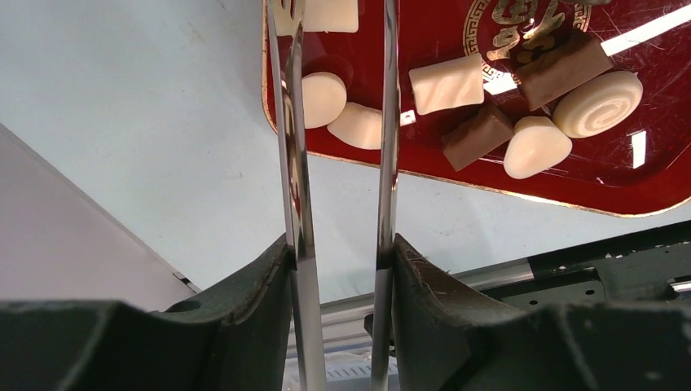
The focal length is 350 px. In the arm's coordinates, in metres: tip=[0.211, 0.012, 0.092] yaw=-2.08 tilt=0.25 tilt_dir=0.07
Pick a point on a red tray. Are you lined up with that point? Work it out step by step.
Red tray: pixel (603, 183)
Where the gripper would land: (359, 157)
Gap right in the image: about 0.147 m
Gap up in the image: about -0.017 m
Image right, in the arm's axes = (cos(yaw), sin(yaw)) = (cos(-2.08), sin(-2.08)) = (-0.487, -0.873)
Image up, in the arm's axes = (-sin(yaw), cos(yaw)) = (0.873, -0.487)
Move = gap right * image right + gap up * image up = 0.147 * (-0.487, -0.873) + (-0.017) * (0.873, -0.487) = (-0.086, -0.120) m
New position = tip + move = (0.211, 0.012) + (-0.086, -0.120) = (0.125, -0.108) m
Length of the move = sqrt((-0.086)^2 + (-0.120)^2) = 0.148 m
Lined up (within 0.02 m)? 0.148 >= 0.02, so no
